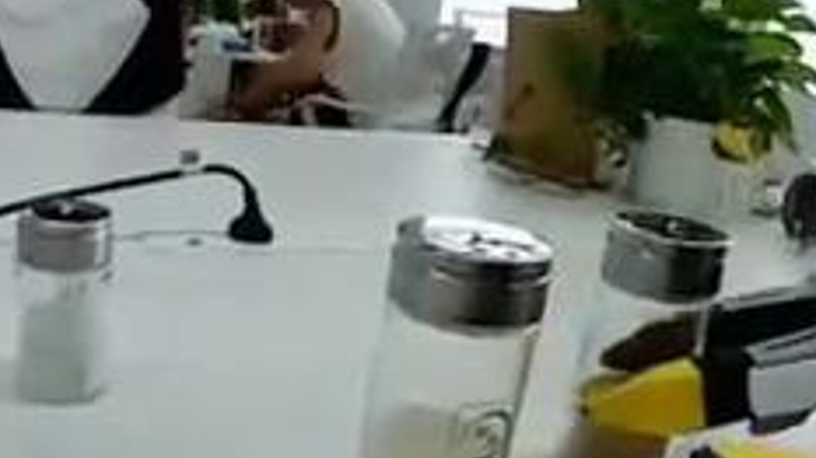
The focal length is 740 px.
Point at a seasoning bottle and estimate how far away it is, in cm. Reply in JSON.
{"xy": [471, 284], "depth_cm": 22.0}
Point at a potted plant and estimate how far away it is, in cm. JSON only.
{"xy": [695, 68], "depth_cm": 87.5}
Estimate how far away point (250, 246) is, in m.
0.58
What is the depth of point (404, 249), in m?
0.23
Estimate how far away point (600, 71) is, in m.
0.96
